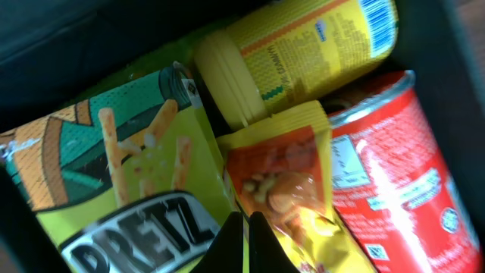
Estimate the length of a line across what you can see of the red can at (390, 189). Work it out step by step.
Physical size ≈ 5.2 cm
Opposite edges: (336, 210), (446, 168)
Size in the image = sqrt((446 - 336)^2 + (210 - 168)^2) = 118 px
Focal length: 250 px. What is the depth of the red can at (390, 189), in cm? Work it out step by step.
Distance = focal length * physical size / size in the image = 250 * 5.2 / 118 = 11.0 cm
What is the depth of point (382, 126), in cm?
10.2
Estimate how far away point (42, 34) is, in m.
0.085
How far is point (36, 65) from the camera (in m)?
0.097
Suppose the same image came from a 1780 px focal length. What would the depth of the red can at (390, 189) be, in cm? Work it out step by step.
Distance = focal length * physical size / size in the image = 1780 * 5.2 / 118 = 78.4 cm
